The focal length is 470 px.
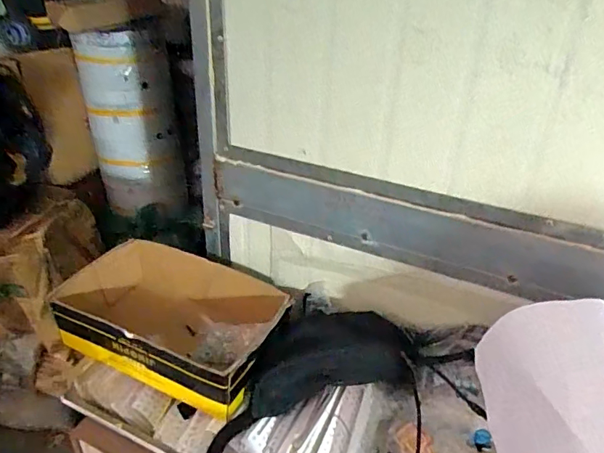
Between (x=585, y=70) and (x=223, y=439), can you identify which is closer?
(x=585, y=70)

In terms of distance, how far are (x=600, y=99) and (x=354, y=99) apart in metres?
0.298

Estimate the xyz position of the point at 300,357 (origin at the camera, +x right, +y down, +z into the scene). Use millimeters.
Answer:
(-3, 193, 700)

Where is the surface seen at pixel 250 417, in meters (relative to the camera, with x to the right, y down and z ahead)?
(-0.079, 0.289, 0.720)

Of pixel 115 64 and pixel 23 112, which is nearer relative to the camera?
pixel 115 64

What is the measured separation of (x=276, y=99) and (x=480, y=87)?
30.0 cm

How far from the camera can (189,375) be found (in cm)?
71.9

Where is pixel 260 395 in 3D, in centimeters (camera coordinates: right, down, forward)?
(-6.2, 25.1, 70.6)

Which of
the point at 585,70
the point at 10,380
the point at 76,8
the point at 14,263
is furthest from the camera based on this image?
the point at 76,8

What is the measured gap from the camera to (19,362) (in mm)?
1732

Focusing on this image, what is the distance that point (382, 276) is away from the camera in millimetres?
805

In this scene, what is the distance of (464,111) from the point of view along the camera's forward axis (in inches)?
24.21

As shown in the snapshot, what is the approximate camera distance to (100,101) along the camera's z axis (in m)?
1.983

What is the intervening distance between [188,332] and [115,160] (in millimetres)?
1449

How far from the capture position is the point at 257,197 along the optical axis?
0.870 m

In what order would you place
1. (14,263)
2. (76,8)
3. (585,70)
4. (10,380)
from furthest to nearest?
(76,8) > (10,380) > (14,263) > (585,70)

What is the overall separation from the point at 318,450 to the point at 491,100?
0.517m

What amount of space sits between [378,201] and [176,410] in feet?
1.552

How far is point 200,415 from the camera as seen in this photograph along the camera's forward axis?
0.760 metres

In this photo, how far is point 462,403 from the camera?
28.76 inches

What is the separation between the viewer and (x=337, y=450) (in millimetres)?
692

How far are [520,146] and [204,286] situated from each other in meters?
0.619
